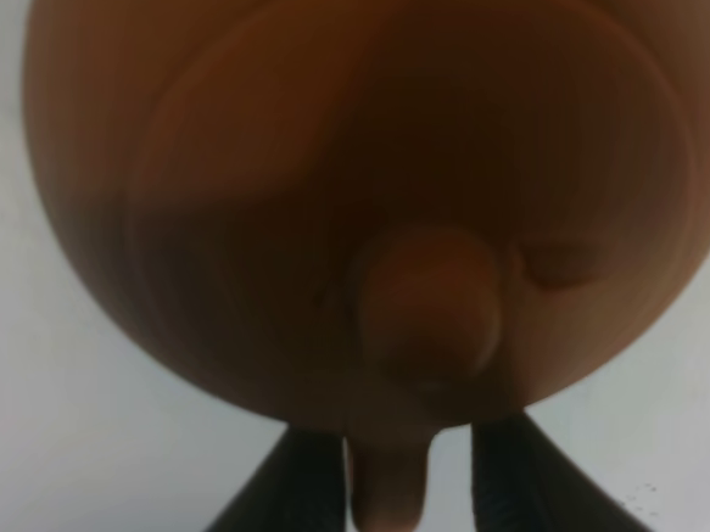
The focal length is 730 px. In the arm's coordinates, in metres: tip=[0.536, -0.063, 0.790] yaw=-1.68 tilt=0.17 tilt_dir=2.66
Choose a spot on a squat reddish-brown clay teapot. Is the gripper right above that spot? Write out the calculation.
Squat reddish-brown clay teapot: at (385, 190)
Where the gripper would land: (398, 432)
Offset right in the image ≈ -0.002 m
Offset up in the image ≈ 0.053 m
Image right, in the arm's axes = (cos(yaw), sin(yaw)) = (cos(-1.68), sin(-1.68)) = (-0.109, -0.994)
Image up, in the arm's axes = (-sin(yaw), cos(yaw)) = (0.994, -0.109)
Move = offset right × image right + offset up × image up = -0.002 × (-0.109, -0.994) + 0.053 × (0.994, -0.109) = (0.053, -0.004) m
Target = tip + move = (0.536, -0.063) + (0.053, -0.004) = (0.589, -0.067) m
Length of the move = √(0.053² + (-0.004)²) = 0.053 m
Lined up (within 0.02 m)? 0.053 ≥ 0.02, so no
